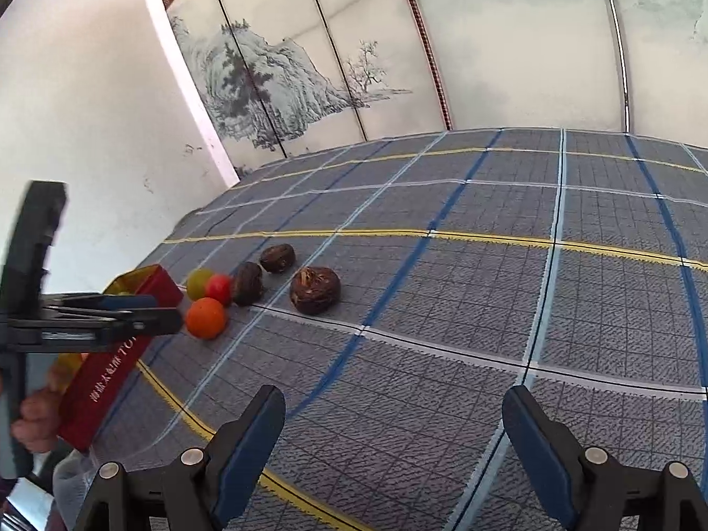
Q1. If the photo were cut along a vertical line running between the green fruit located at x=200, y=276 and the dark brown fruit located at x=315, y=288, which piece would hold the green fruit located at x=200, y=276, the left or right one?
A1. Left.

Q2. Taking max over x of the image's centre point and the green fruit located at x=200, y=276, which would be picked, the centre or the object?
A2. The centre.

